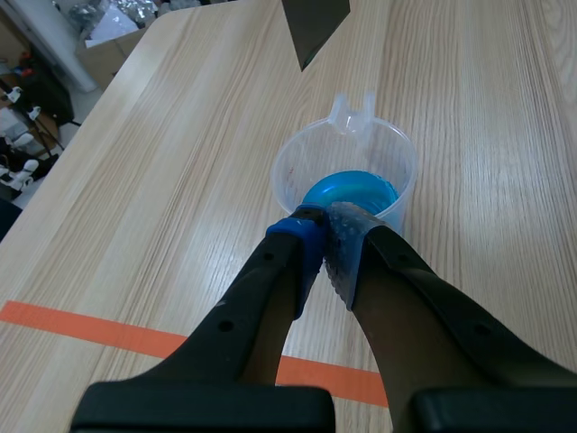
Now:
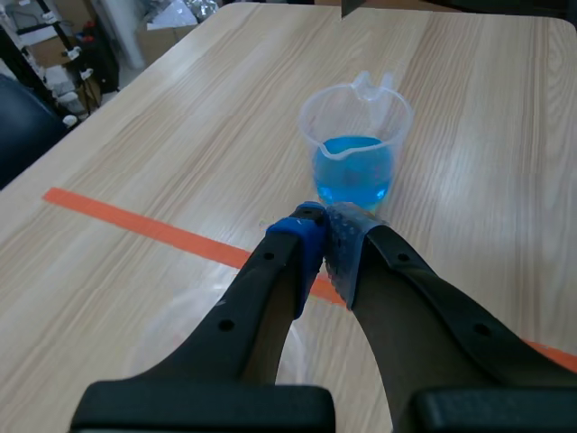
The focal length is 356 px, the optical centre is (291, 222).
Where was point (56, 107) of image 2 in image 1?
[12, 155]
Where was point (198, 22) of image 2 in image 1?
[139, 27]
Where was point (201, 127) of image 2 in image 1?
[161, 185]
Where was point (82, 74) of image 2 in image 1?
[30, 114]
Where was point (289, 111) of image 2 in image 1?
[258, 143]
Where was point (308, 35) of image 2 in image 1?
[259, 37]
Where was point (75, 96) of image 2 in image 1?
[30, 137]
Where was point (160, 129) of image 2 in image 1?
[115, 197]
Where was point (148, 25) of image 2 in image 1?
[87, 42]
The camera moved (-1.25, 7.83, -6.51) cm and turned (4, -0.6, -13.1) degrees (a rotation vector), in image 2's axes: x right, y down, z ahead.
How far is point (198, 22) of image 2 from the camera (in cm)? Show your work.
Same point in image 1: (139, 27)
Lens distortion: small
Without the rotation = (139, 27) rotated by (-4, 0.6, 13.1) degrees = (192, 31)
Disparity in y = 31 − 22 = 9 px, too small to triangulate
Depth ≈ 166.6 cm
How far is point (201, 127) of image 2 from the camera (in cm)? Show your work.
Same point in image 1: (161, 185)
Lens distortion: small
Without the rotation = (161, 185) rotated by (-4, 0.6, 13.1) degrees = (175, 182)
Disparity in y = 182 − 127 = 55 px
Pixels from centre = 182 − 222 = -40 px
Depth = (focal length × move down − pixels from centre × move ahead) ÷ disparity = (356 × 7.83 − (-40) × (-6.51)) ÷ 55 = (2787.48 − 260.4) ÷ 55 = 2527.08 ÷ 55 = 45.9 cm
